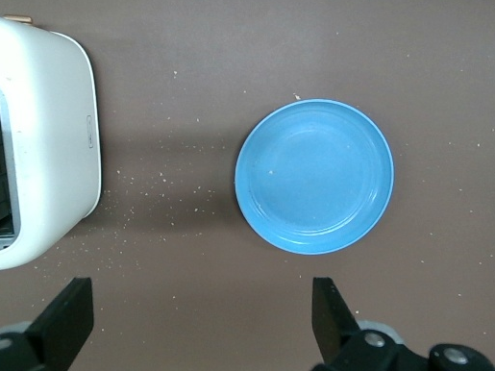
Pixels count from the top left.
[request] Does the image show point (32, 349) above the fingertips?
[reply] Nope.
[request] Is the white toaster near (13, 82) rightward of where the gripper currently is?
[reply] nope
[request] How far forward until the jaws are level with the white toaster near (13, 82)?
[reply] 143 millimeters ahead.
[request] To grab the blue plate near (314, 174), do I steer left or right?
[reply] Pretty sure it's right.
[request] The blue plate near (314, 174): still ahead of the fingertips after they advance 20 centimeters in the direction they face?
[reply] yep
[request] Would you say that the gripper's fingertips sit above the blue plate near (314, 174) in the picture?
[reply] Nope.
